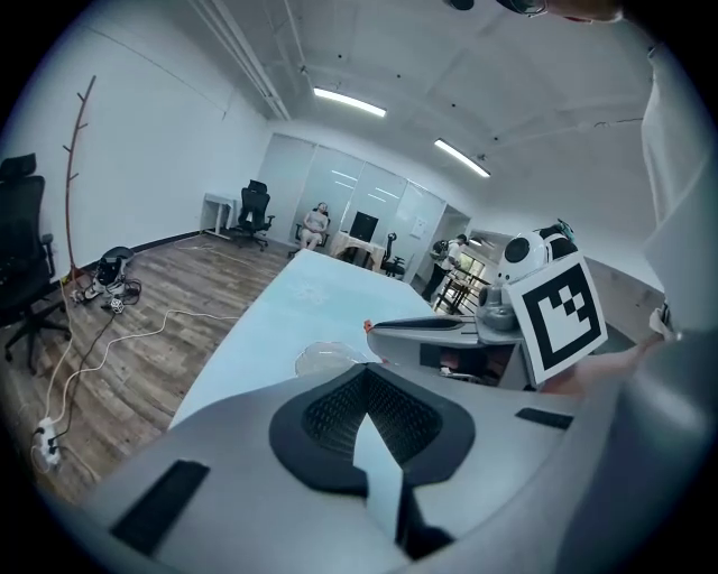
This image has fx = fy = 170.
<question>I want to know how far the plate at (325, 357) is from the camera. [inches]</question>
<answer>Around 12.6 in</answer>
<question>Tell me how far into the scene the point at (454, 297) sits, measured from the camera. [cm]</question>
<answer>Around 364.9 cm</answer>
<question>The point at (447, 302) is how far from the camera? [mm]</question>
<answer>Around 3660 mm</answer>
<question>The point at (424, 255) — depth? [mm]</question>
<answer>Around 3862 mm</answer>
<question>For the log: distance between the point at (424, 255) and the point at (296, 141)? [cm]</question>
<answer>Around 376.5 cm</answer>
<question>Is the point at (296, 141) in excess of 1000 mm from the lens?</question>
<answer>Yes</answer>
